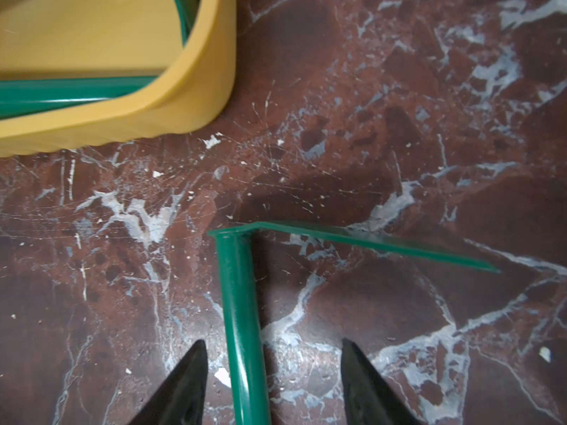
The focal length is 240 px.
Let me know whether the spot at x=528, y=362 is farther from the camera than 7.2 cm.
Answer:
yes
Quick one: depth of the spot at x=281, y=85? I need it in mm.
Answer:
roughly 174 mm
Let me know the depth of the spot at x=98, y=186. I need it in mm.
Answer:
roughly 189 mm
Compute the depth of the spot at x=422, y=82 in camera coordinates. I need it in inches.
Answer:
roughly 6.4 in
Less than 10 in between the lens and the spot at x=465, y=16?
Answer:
yes
